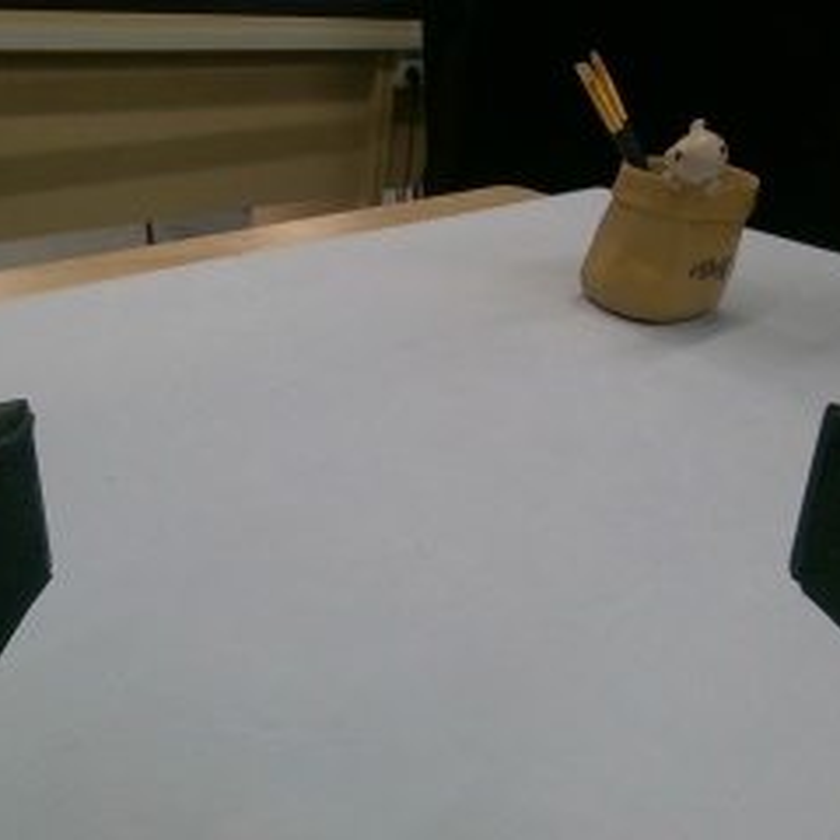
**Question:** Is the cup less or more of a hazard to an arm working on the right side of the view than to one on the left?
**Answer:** more

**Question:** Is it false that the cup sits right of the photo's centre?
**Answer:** no

